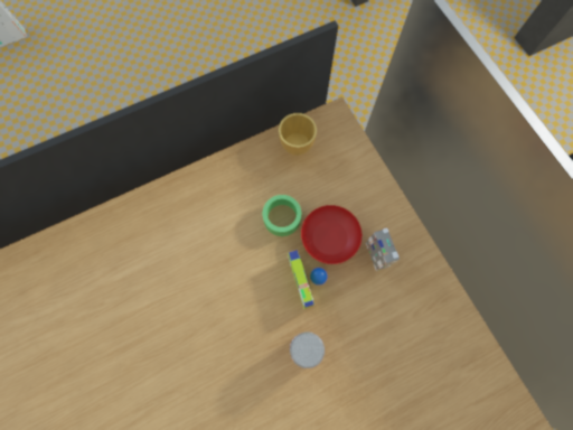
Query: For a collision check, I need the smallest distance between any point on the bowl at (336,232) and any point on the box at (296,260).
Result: 21 mm
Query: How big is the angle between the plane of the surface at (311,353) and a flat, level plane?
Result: 0 degrees
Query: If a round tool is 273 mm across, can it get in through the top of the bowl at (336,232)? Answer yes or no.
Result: no
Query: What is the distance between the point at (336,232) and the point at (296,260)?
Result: 148 mm
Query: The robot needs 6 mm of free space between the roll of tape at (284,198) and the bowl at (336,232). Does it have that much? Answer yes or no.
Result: yes
